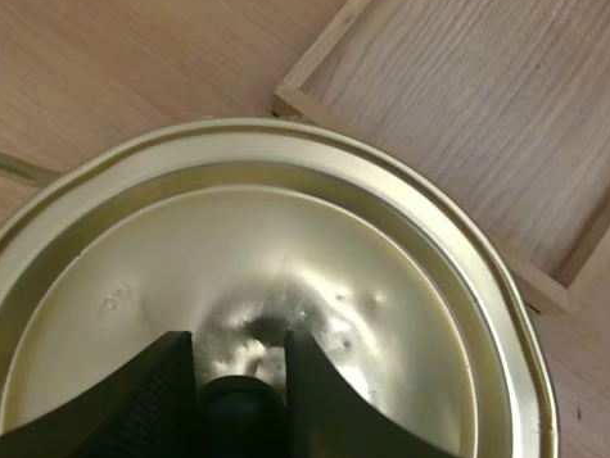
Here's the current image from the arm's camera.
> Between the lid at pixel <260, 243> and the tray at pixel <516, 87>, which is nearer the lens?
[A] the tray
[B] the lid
B
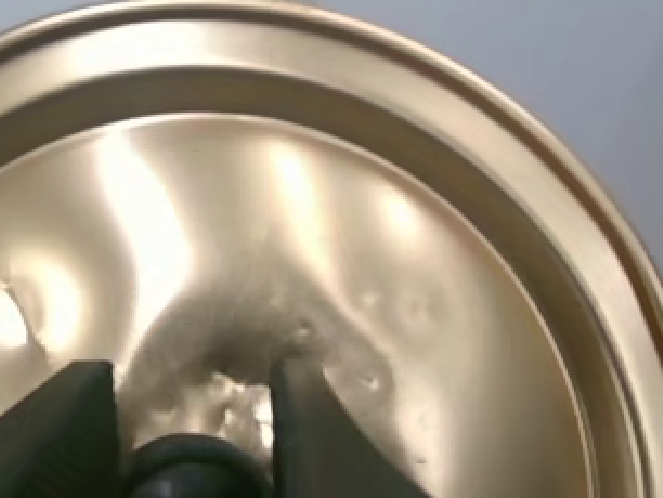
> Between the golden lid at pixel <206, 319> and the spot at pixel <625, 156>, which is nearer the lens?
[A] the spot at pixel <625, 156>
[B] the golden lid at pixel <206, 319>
B
